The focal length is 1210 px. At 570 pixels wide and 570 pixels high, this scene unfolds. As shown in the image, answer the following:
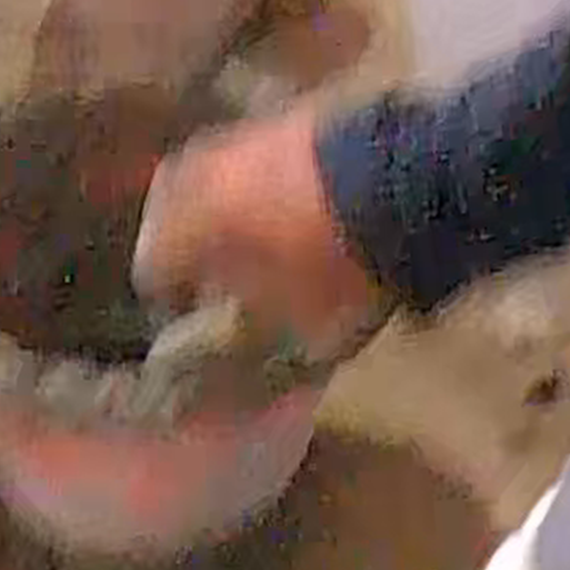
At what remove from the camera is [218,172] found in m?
0.53

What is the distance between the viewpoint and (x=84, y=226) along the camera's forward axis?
678 millimetres

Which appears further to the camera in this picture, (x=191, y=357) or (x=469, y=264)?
(x=191, y=357)

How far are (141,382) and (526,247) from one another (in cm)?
18.8

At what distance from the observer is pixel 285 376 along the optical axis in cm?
57.2

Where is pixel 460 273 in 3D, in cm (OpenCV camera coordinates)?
(7.2, -0.5, 50.8)

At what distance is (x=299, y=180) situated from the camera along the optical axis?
0.53m

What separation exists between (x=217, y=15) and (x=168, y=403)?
0.76m

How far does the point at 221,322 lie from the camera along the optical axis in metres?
0.56

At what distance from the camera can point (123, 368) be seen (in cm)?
56.6

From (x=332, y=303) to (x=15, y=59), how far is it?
882 millimetres

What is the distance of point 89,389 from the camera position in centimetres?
57.0

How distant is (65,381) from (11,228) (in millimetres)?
144

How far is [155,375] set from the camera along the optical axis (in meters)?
0.57

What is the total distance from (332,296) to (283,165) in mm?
65

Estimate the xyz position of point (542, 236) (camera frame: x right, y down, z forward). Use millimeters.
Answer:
(102, -20, 494)

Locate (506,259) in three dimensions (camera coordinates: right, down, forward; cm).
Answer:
(8.9, -1.1, 50.1)

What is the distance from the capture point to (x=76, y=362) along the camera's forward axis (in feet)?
1.85

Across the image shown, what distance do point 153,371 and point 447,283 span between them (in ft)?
0.48
